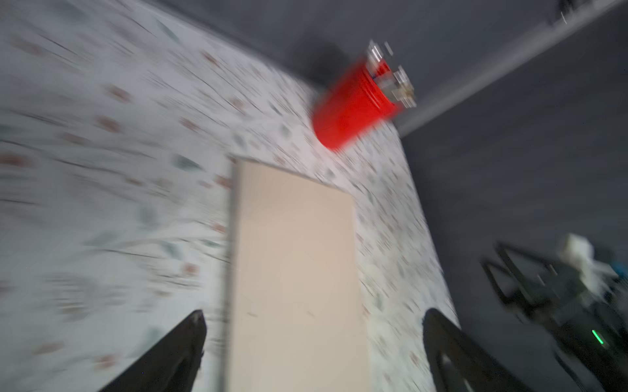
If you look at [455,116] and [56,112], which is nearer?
[56,112]

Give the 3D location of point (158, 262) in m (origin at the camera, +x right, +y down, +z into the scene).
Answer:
(-0.159, 0.063, 0.223)

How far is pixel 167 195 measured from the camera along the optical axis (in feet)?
0.811

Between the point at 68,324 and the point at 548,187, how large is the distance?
850 millimetres

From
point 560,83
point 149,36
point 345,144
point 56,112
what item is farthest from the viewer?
point 560,83

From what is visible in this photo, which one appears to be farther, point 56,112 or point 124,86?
point 124,86

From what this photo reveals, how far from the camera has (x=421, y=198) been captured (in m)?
0.741

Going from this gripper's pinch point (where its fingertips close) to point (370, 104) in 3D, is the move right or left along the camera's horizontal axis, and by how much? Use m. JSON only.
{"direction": "right", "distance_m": 0.096}

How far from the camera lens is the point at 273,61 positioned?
17.13 inches

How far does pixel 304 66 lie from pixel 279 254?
419 millimetres

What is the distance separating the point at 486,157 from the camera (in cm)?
61.9

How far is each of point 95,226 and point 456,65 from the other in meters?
0.818

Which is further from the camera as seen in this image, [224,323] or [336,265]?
[336,265]

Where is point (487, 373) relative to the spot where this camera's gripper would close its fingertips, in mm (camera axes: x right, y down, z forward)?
(50, -4, -32)

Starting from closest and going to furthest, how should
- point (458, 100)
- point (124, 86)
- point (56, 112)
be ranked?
point (56, 112), point (124, 86), point (458, 100)

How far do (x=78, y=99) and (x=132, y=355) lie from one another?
0.775 feet

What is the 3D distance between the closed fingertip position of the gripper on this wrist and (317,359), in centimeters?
26.2

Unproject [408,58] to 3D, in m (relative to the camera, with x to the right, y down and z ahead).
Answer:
(0.241, -0.329, 0.562)

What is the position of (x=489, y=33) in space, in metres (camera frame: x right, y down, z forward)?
(0.430, -0.373, 0.538)

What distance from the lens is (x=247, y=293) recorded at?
269 mm

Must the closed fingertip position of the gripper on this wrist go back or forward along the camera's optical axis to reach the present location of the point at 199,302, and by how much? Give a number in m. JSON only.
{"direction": "forward", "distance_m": 0.141}

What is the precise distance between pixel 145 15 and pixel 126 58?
0.078 metres

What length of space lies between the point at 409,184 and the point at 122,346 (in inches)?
27.16

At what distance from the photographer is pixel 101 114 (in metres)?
0.230

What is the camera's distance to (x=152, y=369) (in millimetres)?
64

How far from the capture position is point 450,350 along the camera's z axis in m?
0.076

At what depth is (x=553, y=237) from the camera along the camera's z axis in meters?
0.523
